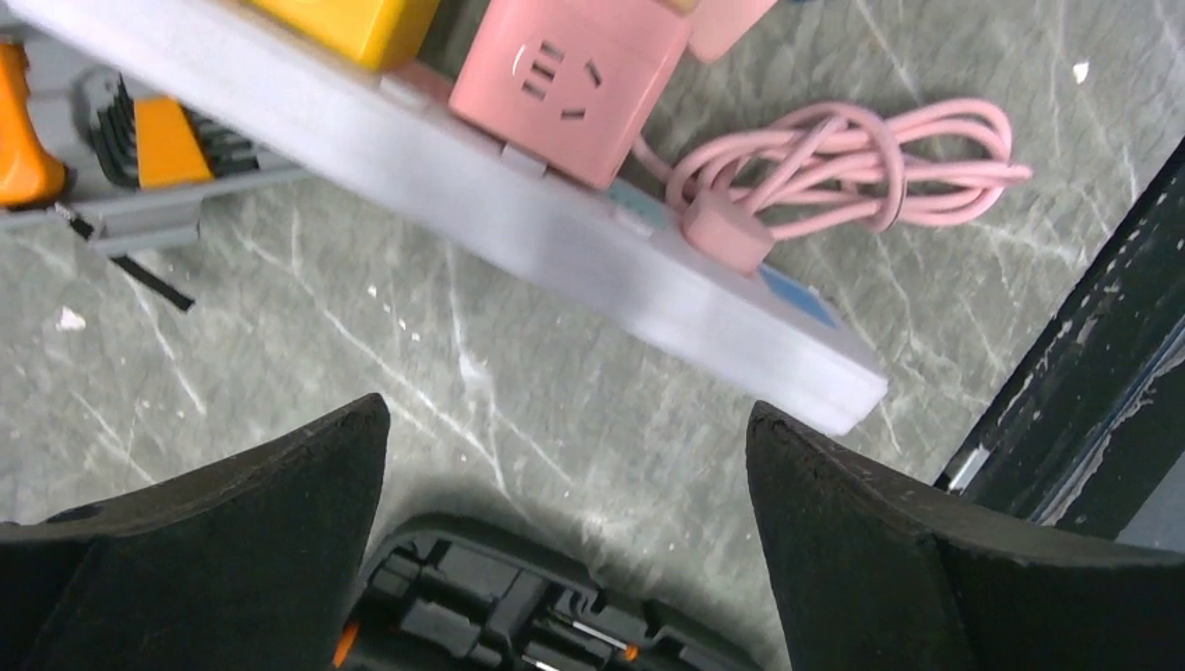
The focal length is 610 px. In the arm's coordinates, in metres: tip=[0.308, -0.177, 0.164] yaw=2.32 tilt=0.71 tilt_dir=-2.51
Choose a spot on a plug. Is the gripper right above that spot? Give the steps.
Plug: pixel (721, 229)
Spot straight below the gripper: (546, 318)
Error right in the picture ~ 0.062 m
Error up in the picture ~ 0.045 m
Picture right, in the arm's axes = (cos(yaw), sin(yaw)) = (cos(2.32), sin(2.32)) = (-0.681, 0.732)
Picture up, in the arm's axes = (-sin(yaw), cos(yaw)) = (-0.732, -0.681)
Move = error right * picture right + error up * picture up = 0.062 * (-0.681, 0.732) + 0.045 * (-0.732, -0.681) = (-0.075, 0.015) m
New position = tip + move = (0.308, -0.177) + (-0.075, 0.015) = (0.233, -0.162) m
Distance to move = sqrt((-0.075)**2 + 0.015**2) = 0.076 m
Lined up (within 0.02 m)? 0.076 >= 0.02, so no
